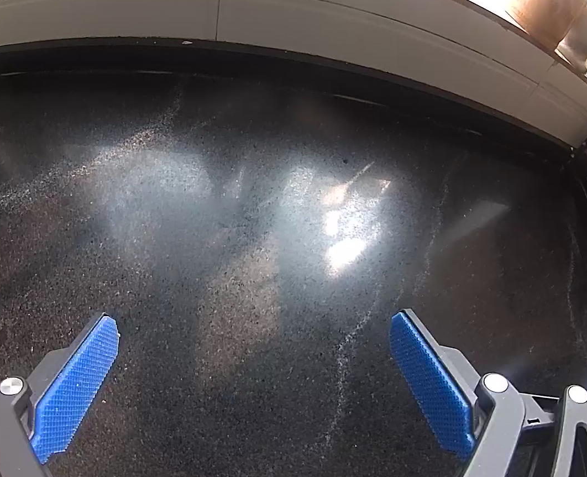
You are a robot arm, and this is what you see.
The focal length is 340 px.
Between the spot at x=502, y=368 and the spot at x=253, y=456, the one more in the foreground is the spot at x=253, y=456.
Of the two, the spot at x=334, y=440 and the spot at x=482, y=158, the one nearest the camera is the spot at x=334, y=440.
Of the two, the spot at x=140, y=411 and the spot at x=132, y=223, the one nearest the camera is the spot at x=140, y=411.
